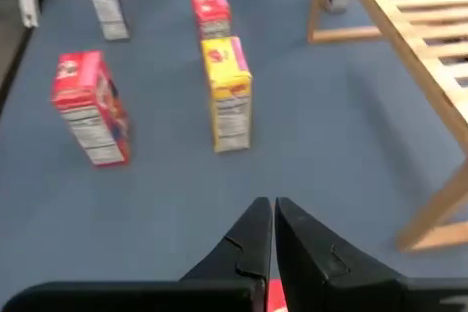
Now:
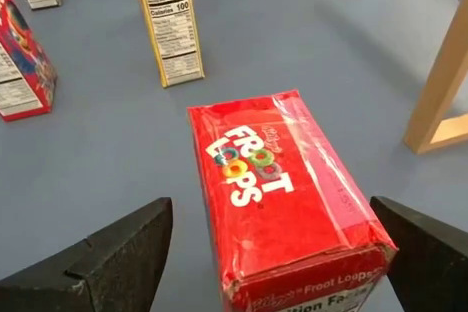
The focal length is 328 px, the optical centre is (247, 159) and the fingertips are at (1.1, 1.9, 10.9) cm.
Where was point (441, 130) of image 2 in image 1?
[431, 236]
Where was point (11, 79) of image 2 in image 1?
[107, 145]
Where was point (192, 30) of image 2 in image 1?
[246, 120]
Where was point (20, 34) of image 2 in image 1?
[114, 106]
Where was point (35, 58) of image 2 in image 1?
[121, 121]
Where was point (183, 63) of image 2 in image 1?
[234, 140]
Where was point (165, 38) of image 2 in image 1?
[224, 126]
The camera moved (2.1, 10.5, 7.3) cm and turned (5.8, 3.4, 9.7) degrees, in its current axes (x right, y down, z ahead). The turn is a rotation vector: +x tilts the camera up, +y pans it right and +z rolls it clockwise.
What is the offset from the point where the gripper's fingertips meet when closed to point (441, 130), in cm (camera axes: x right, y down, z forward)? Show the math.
Match in image 1: (431, 236)
Lens distortion: small
Without the rotation = (431, 236) rotated by (-5.8, -3.4, -9.7) degrees = (423, 238)
Parallax in y = 238 − 130 = 108 px
Pixels from centre = 238 − 159 = 79 px
Depth = (focal length × move down − pixels from centre × move ahead) ÷ parallax = (328 × 10.5 − 79 × 7.3) ÷ 108 = (3444 − 576.7) ÷ 108 = 2867.3 ÷ 108 = 26.5 cm
Right of the camera = (x − centre x) × depth ÷ focal length = (441 − 247) × 26.5 ÷ 328 = 15.7 cm
Down from the camera = (y − centre y) × depth ÷ focal length = (130 − 159) × 26.5 ÷ 328 = -2.3 cm
From the fingertips = (right, down, depth) − fingertips = (15.7, -2.3, 26.5) − (1.1, 1.9, 10.9) = (14.6, -4.2, 15.6) cm
Would the fingertips close on that exact spot? no
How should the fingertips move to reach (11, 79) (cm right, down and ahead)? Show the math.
Match in image 1: (107, 145)
Lens distortion: small
Without the rotation = (107, 145) rotated by (-5.8, -3.4, -9.7) degrees = (85, 204)
Parallax in y = 204 − 79 = 125 px
Pixels from centre = 204 − 159 = 45 px
Depth = (focal length × move down − pixels from centre × move ahead) ÷ parallax = (328 × 10.5 − 45 × 7.3) ÷ 125 = (3444 − 328.5) ÷ 125 = 3115.5 ÷ 125 = 24.9 cm
Right of the camera ≈ -18.2 cm
Down from the camera ≈ -6.2 cm
From the fingertips = (right, down, depth) − fingertips = (-18.2, -6.2, 24.9) − (1.1, 1.9, 10.9) = (-19.3, -8.1, 14.0) cm
Would the fingertips close on that exact spot? no
